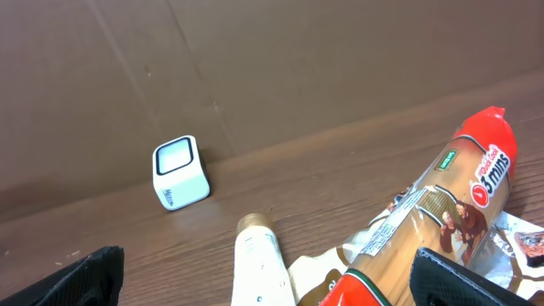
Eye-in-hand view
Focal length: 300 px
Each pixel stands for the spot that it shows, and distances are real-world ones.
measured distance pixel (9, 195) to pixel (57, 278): 953 mm
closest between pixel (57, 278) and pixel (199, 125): pixel (57, 278)
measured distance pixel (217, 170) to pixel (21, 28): 471 mm
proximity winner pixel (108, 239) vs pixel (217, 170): pixel (108, 239)
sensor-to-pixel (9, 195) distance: 764 mm
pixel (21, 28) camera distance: 566 mm
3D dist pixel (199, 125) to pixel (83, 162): 313 mm
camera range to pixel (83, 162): 702 mm
